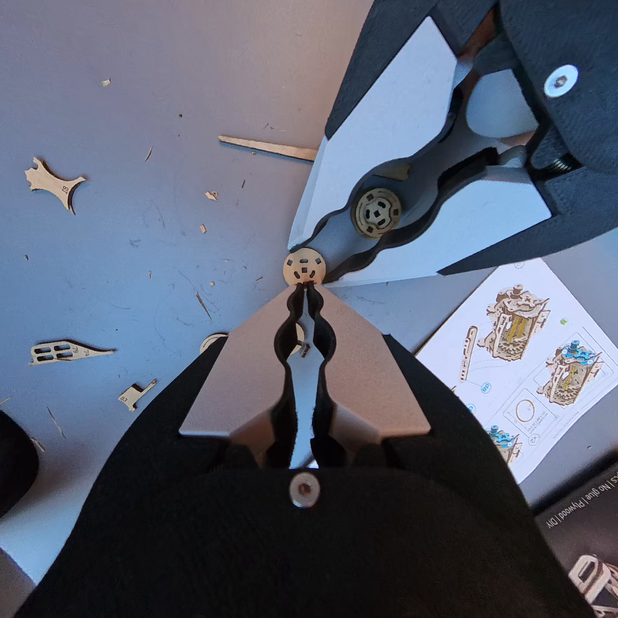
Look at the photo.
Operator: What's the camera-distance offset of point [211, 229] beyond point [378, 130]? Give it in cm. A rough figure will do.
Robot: ~6 centimeters
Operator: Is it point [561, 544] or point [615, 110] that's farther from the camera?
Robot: point [561, 544]
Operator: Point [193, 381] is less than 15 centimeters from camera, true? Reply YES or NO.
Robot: YES
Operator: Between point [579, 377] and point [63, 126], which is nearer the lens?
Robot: point [63, 126]
